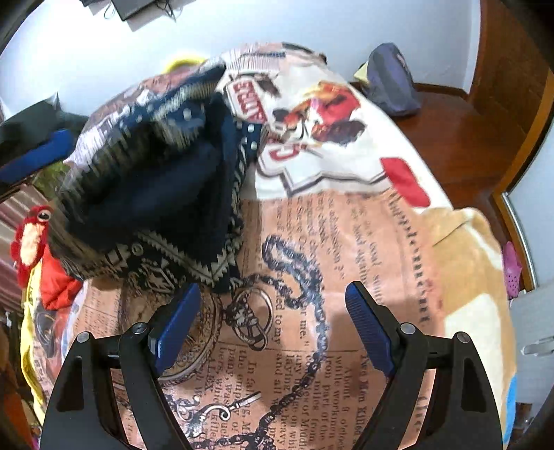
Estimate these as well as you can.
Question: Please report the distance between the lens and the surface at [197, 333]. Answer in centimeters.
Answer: roughly 16.2 centimeters

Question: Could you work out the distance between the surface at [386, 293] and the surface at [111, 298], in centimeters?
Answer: roughly 27.9 centimeters

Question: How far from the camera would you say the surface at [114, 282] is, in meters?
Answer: roughly 0.189 meters

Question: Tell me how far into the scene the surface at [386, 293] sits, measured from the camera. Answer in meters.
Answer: roughly 0.153 meters

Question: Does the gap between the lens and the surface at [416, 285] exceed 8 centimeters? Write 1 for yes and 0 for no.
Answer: 1

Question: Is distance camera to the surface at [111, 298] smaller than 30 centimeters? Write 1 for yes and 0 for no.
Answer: 1

